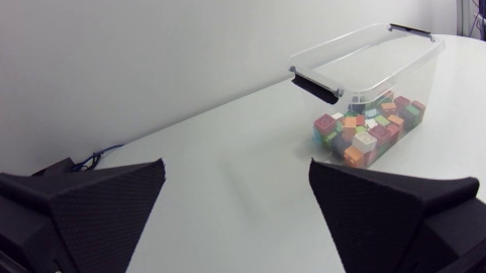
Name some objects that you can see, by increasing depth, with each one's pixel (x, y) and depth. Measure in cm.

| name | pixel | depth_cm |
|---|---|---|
| clear plastic storage box | [368, 88] | 23.9 |
| colorful toy block | [389, 108] | 28.9 |
| colorful toy block | [350, 123] | 30.9 |
| colorful toy block | [364, 142] | 31.3 |
| colorful toy block | [383, 135] | 32.1 |
| colorful toy block | [394, 130] | 33.1 |
| colorful toy block | [352, 156] | 33.7 |
| colorful toy block | [338, 145] | 36.5 |
| colorful toy block | [324, 124] | 38.0 |

